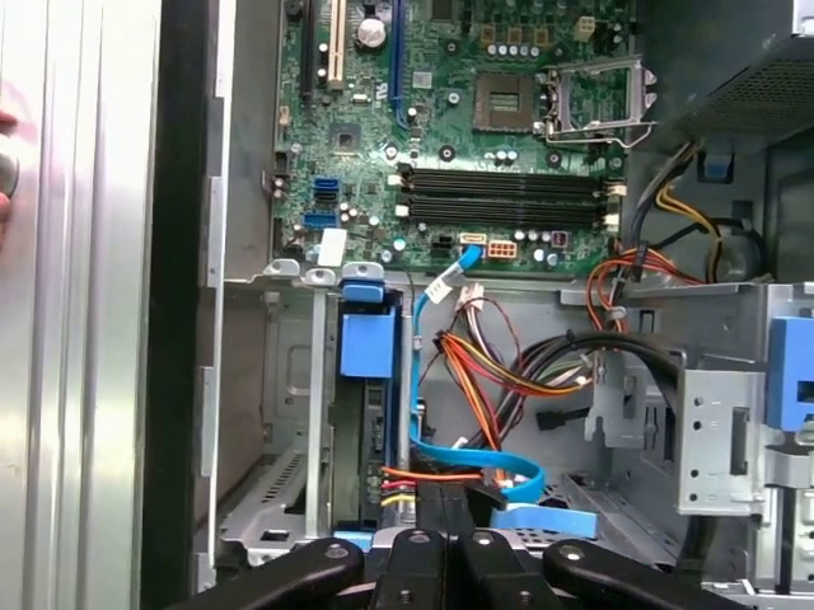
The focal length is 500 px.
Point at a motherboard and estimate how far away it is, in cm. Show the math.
Pixel: (420, 145)
Opposite edges: (276, 125), (612, 139)
Apparent span = √((612 - 276)² + (139 - 125)²) = 336 px
Physical span ≈ 23.1 cm
Distance from the camera = focal length × physical span / apparent span = 500 × 23.1 / 336 = 34.4 cm
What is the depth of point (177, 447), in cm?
19.7
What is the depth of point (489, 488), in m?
0.164
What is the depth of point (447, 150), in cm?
35.2
